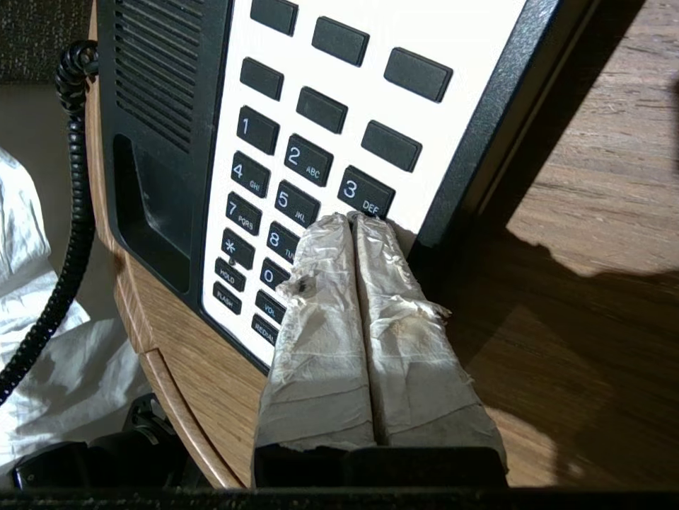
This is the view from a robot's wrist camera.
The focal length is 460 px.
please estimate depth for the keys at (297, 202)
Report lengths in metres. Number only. 0.125
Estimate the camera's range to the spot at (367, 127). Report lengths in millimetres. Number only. 105
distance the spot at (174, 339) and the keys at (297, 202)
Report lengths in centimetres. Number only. 16.3
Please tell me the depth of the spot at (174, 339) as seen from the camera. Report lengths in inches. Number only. 9.9
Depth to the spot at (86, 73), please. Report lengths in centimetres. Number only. 21.6
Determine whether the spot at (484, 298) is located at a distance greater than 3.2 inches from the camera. yes
